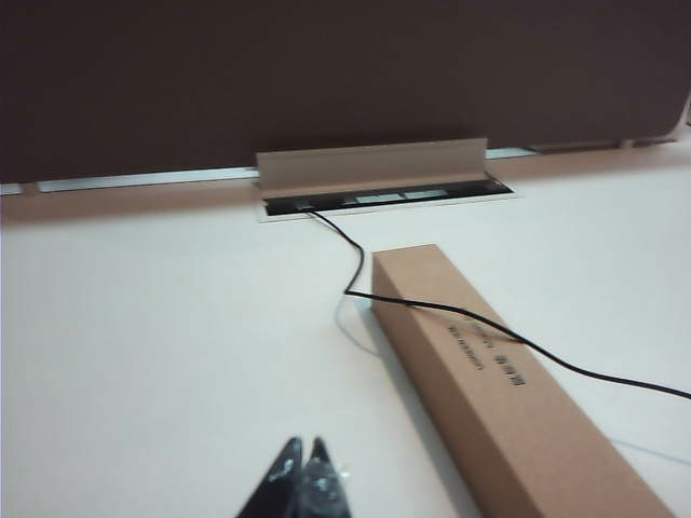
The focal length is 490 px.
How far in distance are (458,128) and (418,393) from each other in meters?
0.541

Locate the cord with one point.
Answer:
(530, 342)

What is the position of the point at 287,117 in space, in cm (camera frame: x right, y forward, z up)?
(-10.0, 73.2, 21.4)

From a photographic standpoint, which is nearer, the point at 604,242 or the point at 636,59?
the point at 604,242

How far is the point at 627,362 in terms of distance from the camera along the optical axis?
439 mm

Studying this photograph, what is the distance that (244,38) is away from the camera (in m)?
0.656

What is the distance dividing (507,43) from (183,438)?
27.53 inches

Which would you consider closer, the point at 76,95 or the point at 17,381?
the point at 17,381

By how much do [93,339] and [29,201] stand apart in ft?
1.199

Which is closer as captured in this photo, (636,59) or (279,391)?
(279,391)

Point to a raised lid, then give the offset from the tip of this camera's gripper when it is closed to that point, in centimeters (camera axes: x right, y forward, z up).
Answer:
(373, 173), offset (3.8, 68.5, 17.7)

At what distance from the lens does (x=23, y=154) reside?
26.66 inches

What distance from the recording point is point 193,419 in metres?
0.375

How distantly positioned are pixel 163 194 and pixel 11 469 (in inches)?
18.15

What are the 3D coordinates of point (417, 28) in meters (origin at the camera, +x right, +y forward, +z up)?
(0.089, 0.701, 0.331)

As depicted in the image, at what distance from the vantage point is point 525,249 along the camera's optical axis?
1.995 ft

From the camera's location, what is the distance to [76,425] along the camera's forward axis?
36.7cm

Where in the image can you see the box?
(486, 389)

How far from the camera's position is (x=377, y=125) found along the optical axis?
30.47 inches

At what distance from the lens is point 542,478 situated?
26.4 centimetres
